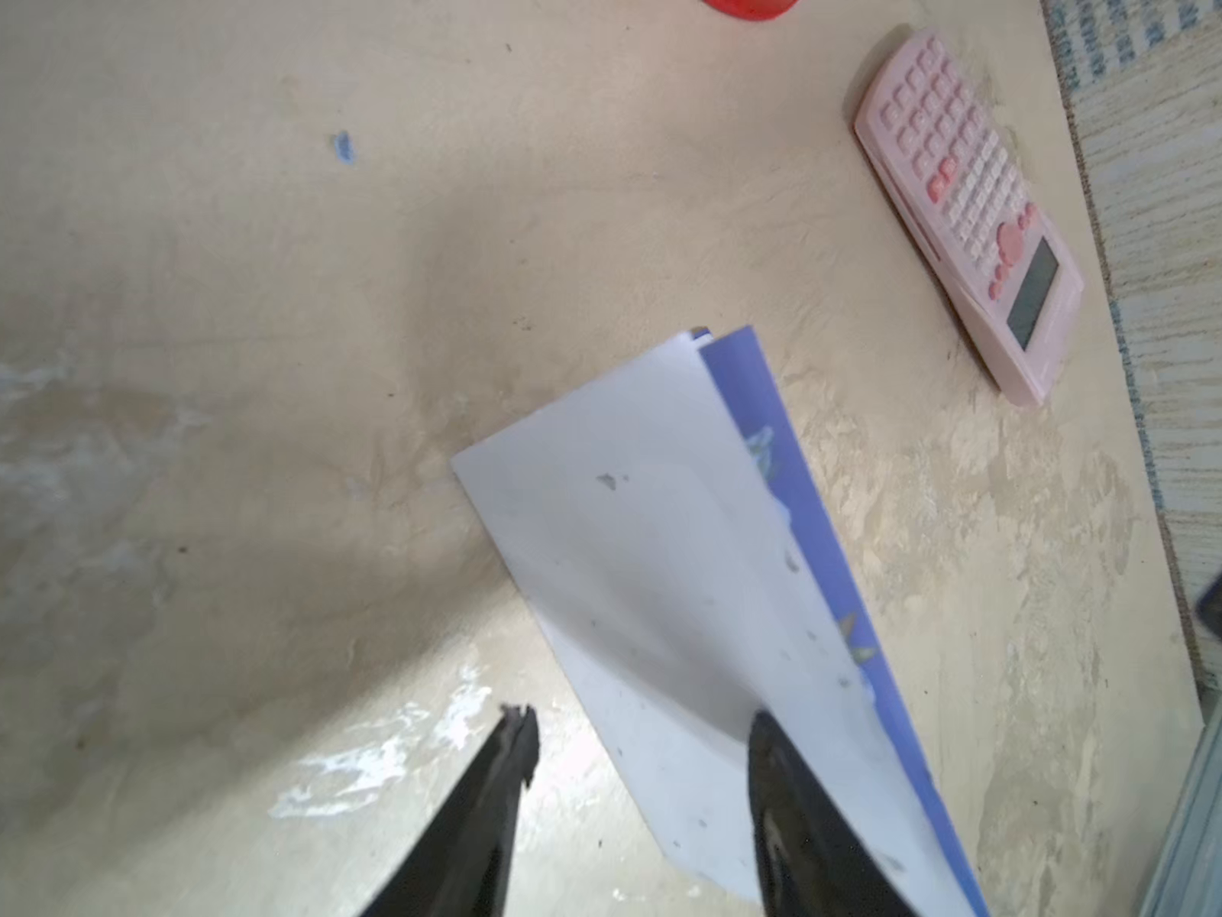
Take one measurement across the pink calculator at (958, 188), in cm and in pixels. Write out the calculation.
Actual size ≈ 15.5 cm
Endpoints: (886, 63), (1059, 363)
Size in the image = sqrt((1059 - 886)^2 + (363 - 63)^2) = 346 px
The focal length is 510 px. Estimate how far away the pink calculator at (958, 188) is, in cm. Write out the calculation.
Depth = focal length * actual size / size in the image = 510 * 15.5 / 346 = 22.8 cm
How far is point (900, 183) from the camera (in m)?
0.203
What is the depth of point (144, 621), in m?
0.094
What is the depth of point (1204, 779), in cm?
36.1
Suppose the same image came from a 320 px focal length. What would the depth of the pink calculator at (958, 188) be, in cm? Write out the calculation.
Depth = focal length * actual size / size in the image = 320 * 15.5 / 346 = 14.3 cm
